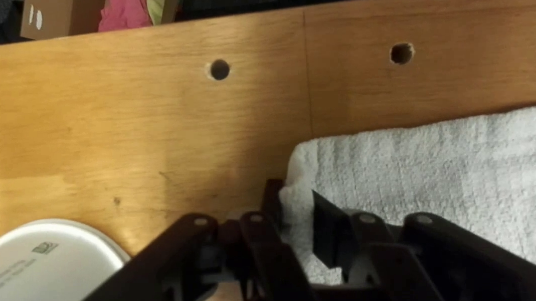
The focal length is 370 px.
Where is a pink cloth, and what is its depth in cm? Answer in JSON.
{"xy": [125, 14], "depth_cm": 104.7}
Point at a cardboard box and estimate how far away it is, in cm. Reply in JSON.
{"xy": [64, 2], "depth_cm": 91.3}
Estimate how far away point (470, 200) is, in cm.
15.3
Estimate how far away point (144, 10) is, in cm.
103.6
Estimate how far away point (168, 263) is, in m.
0.102
